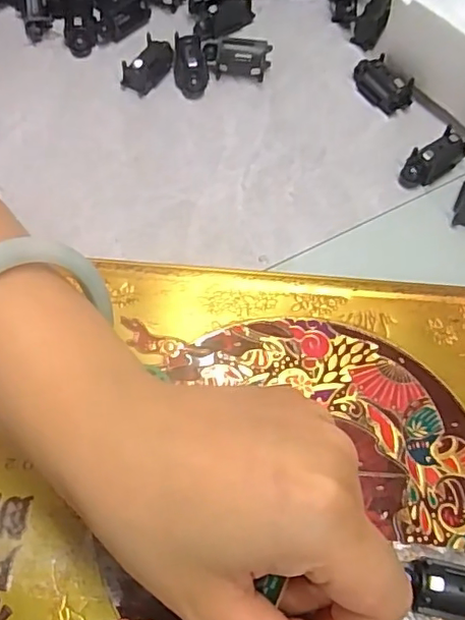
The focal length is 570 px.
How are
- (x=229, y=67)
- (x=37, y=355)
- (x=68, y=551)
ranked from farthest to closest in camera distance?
1. (x=229, y=67)
2. (x=68, y=551)
3. (x=37, y=355)

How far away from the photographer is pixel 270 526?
134 mm

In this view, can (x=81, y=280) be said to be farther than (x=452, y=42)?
No

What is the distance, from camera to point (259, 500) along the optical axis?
0.450 feet

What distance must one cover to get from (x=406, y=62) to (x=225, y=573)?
0.275 m

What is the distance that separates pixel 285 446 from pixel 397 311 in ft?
0.387

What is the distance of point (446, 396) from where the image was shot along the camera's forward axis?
0.745 feet

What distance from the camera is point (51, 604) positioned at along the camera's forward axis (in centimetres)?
18.3

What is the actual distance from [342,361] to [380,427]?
0.099 feet

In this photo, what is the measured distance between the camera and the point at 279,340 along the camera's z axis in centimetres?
23.6

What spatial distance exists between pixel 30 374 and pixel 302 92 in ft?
0.760

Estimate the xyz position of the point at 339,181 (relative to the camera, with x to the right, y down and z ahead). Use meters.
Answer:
(0.053, -0.063, 0.298)

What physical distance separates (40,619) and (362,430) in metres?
0.133

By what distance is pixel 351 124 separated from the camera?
1.039 feet

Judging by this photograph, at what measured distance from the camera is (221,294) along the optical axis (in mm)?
247

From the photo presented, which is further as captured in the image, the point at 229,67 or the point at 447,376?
the point at 229,67

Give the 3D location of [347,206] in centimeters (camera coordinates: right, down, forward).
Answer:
(5.6, -5.0, 29.0)

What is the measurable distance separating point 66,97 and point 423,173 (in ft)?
0.633

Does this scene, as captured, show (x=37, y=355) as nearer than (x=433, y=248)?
Yes

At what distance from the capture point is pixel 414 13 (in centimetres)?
30.0

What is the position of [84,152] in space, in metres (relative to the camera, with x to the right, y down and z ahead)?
(-0.076, -0.080, 0.304)

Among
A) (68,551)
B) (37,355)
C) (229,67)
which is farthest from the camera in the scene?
(229,67)

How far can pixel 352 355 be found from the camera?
0.234 m
